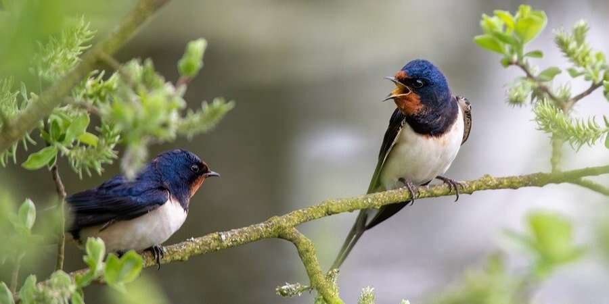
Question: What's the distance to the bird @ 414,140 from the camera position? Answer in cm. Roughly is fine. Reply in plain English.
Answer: Depth: 95 cm.

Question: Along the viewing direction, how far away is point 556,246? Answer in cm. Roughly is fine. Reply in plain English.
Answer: 42 cm, roughly.

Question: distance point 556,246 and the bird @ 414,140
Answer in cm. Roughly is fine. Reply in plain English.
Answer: It's about 53 cm.

